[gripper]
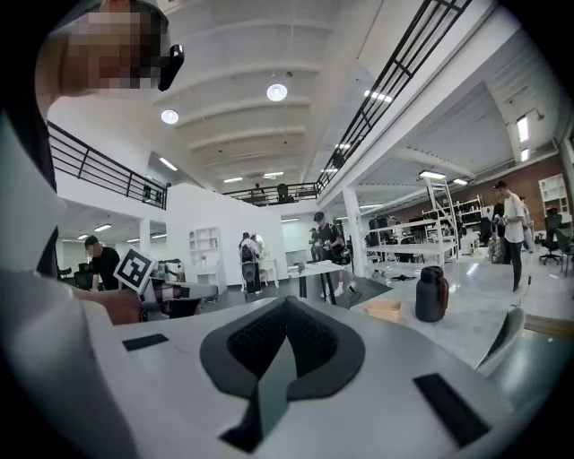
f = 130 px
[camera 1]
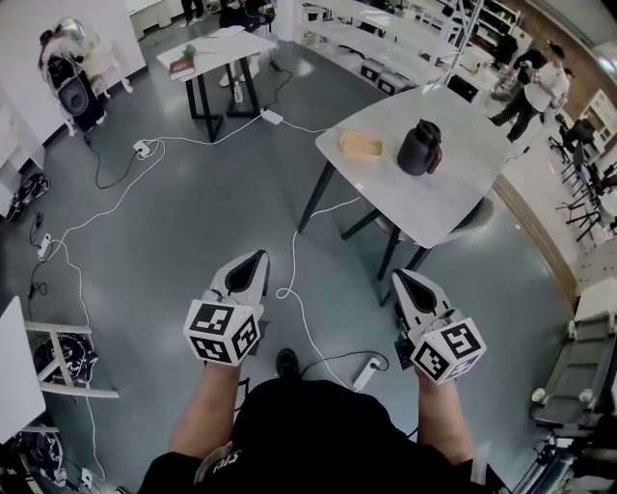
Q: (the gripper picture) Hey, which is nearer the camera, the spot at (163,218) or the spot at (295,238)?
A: The spot at (163,218).
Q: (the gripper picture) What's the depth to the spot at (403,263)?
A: 7.5 feet.
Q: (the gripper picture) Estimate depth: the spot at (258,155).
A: 20.3 feet.
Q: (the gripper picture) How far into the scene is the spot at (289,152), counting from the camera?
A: 21.0 feet.
